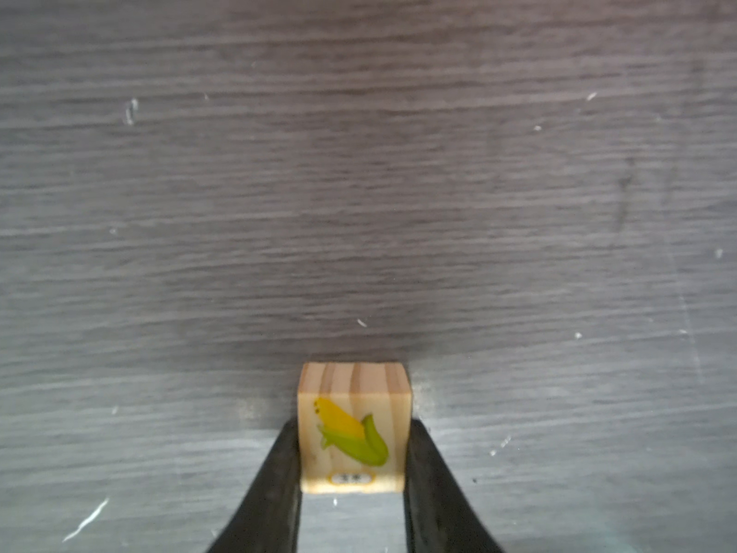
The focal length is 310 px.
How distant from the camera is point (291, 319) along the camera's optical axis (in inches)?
3.49

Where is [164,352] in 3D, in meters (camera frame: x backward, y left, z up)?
(-0.087, 0.060, -0.021)

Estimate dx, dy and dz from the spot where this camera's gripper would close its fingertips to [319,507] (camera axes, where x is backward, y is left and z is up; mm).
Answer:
(-13, 10, -27)

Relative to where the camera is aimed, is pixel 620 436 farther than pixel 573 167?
Yes

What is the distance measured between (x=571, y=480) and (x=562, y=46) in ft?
0.42

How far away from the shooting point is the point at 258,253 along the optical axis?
82 millimetres

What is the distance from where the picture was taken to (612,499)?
122 millimetres

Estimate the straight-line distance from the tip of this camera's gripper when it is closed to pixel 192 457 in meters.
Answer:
0.05

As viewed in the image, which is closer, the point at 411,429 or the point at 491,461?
the point at 411,429

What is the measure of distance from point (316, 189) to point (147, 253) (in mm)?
48

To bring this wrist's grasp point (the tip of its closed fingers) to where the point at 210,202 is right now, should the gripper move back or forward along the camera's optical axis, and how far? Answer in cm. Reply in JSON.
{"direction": "back", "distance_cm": 1.8}

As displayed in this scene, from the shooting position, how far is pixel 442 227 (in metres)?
0.09

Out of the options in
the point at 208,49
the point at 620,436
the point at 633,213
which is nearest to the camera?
the point at 208,49

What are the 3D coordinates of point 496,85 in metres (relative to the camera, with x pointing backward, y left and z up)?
(-0.078, -0.032, 0.045)

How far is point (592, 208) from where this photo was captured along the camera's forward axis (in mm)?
90

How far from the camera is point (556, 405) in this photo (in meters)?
0.11

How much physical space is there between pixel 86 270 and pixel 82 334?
0.02 meters

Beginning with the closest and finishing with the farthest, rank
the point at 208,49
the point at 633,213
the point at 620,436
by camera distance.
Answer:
the point at 208,49 → the point at 633,213 → the point at 620,436

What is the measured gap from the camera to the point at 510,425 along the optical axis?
108mm

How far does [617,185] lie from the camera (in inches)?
3.50

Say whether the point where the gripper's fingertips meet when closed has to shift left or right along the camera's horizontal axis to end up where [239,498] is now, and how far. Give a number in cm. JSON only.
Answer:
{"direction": "left", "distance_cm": 3.7}

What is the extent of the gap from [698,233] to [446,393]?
0.09 metres

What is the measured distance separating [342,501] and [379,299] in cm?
7.0

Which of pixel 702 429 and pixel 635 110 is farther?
pixel 702 429

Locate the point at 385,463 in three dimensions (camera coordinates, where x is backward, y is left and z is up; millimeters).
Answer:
(-83, -4, -45)

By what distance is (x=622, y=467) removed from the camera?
118 millimetres

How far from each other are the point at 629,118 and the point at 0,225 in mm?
166
